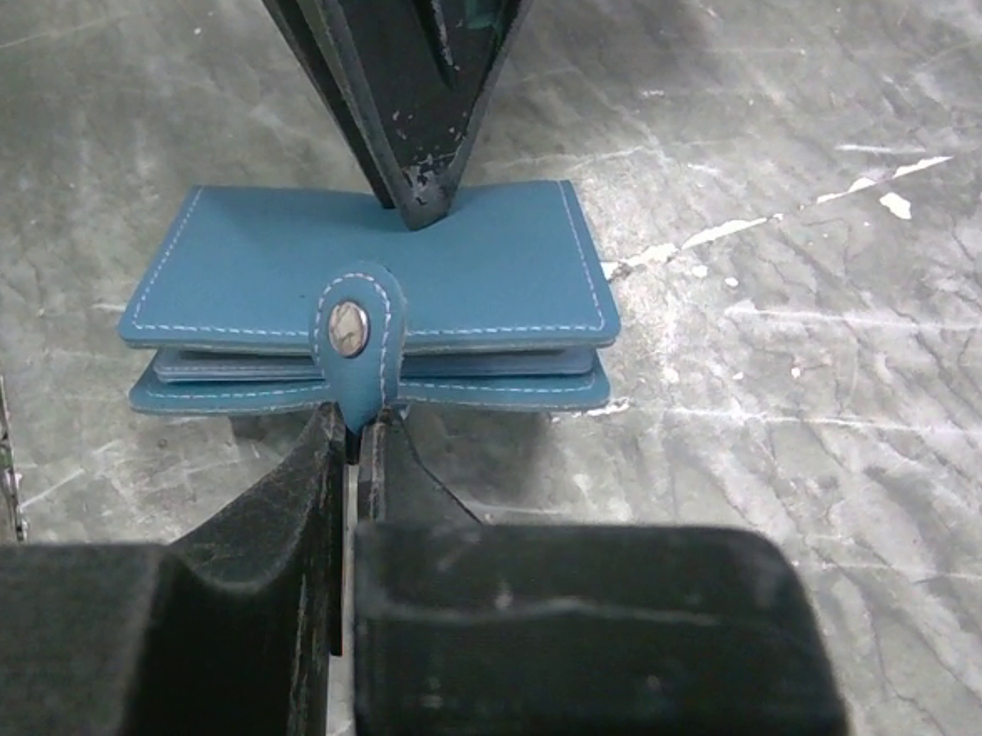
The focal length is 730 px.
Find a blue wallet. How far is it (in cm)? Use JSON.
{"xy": [306, 304], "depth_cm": 15.8}
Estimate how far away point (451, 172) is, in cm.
18.2
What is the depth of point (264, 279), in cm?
16.6
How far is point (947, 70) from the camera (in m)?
0.215
